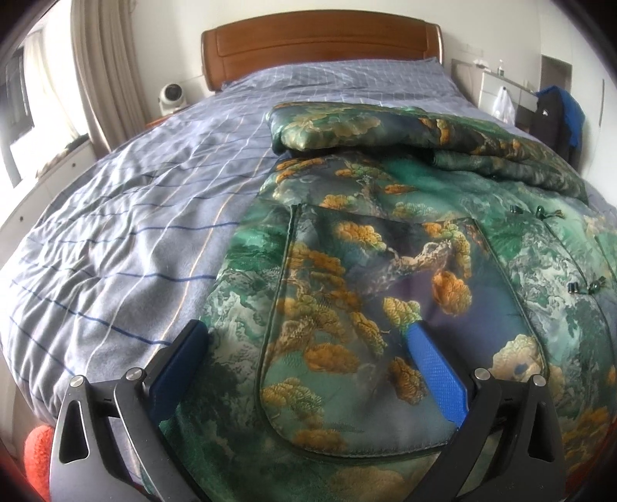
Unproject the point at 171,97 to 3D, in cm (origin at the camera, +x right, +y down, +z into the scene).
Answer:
(-104.4, -125.3, 134.6)

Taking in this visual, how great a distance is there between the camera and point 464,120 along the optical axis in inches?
8.15

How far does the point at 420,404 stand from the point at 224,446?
0.073 metres

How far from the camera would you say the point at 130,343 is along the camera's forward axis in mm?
118

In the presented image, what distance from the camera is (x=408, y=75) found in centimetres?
102.7

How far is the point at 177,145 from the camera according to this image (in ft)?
1.334

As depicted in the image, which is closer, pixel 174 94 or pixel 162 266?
pixel 162 266

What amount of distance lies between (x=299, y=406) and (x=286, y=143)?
0.211 meters

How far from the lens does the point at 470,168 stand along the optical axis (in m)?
0.200

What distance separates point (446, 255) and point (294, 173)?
127 mm

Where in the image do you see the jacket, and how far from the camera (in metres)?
[385,239], 0.125 metres

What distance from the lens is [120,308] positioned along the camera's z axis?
0.130 metres

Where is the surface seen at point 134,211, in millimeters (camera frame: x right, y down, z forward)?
(-200, -54, 224)

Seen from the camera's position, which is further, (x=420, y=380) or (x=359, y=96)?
(x=359, y=96)

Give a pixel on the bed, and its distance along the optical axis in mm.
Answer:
(116, 232), 206 mm

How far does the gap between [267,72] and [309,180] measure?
4.639 feet

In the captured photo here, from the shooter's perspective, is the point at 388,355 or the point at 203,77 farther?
the point at 203,77

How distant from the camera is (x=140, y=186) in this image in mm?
285

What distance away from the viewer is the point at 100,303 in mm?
131
